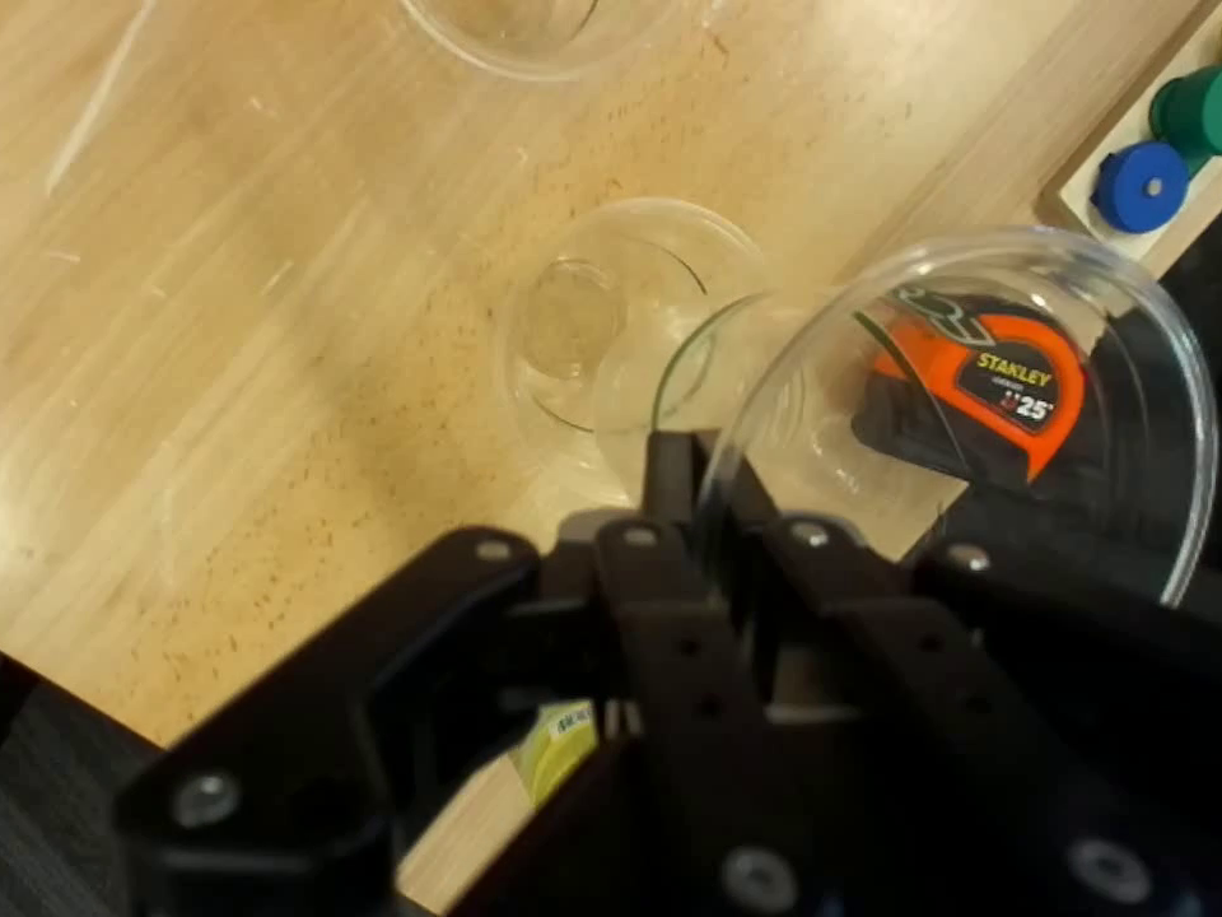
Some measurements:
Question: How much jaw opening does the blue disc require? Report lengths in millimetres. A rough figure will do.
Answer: Approximately 40mm.

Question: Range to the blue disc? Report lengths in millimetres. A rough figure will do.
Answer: It's roughly 396mm from the lens.

